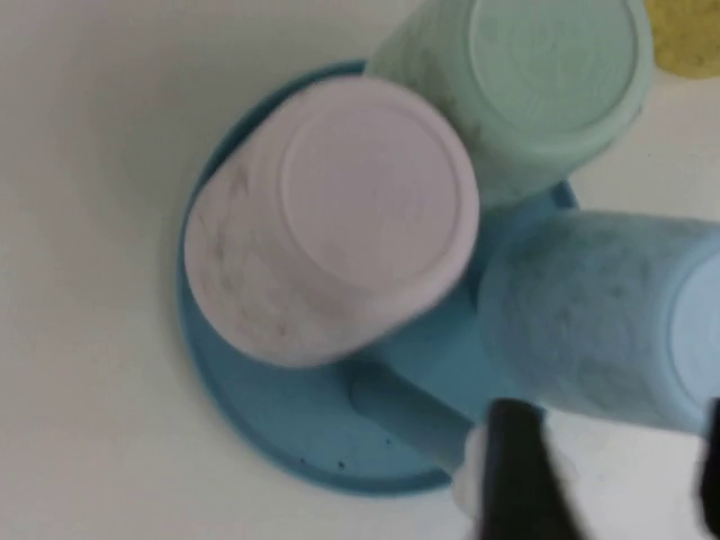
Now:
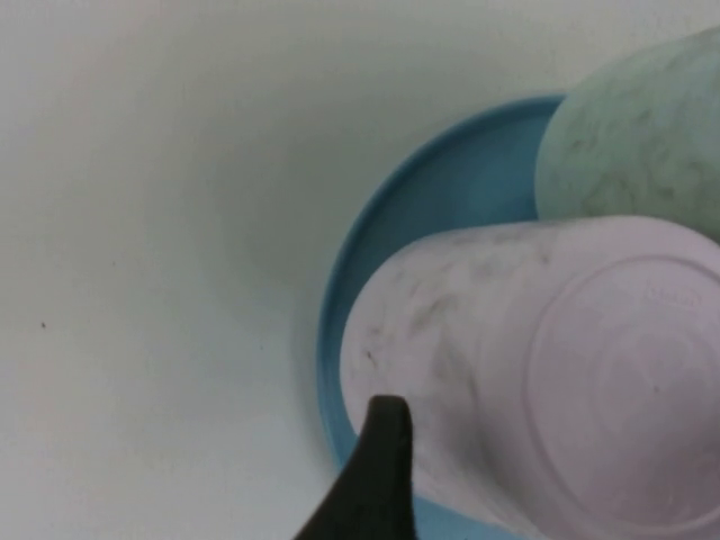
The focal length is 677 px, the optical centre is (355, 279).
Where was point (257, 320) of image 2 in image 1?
[127, 235]
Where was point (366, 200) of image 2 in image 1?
[232, 139]
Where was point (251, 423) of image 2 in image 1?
[117, 326]
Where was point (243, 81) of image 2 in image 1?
[127, 28]
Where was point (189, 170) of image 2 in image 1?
[73, 99]
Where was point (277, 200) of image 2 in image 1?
[152, 132]
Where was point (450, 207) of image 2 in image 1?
hidden
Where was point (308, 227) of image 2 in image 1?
[179, 158]
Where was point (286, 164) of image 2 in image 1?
[162, 102]
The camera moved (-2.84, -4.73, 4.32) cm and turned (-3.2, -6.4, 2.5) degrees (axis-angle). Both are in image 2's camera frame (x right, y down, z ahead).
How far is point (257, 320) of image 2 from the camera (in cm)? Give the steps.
Match in image 1: (127, 235)
Lens distortion: small
Without the rotation = (127, 235) rotated by (3.2, 6.4, -2.5) degrees = (205, 207)
Shift in y = 207 − 320 = -113 px
Pixels from centre = 207 − 279 = -72 px
Depth = (focal length × move down − pixels from centre × move ahead) ÷ shift = (677 × (-4.73) − (-72) × 4.32) ÷ (-113) = (-3202.21 − (-311.04)) ÷ (-113) = -2891.17 ÷ (-113) = 25.6 cm
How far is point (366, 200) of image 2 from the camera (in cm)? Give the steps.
Match in image 1: (232, 139)
Lens distortion: small
Without the rotation = (232, 139) rotated by (3.2, 6.4, -2.5) degrees = (301, 105)
Shift in y = 105 − 200 = -95 px
Pixels from centre = 105 − 279 = -174 px
Depth = (focal length × move down − pixels from centre × move ahead) ÷ shift = (677 × (-4.73) − (-174) × 4.32) ÷ (-95) = (-3202.21 − (-751.68)) ÷ (-95) = -2450.53 ÷ (-95) = 25.8 cm
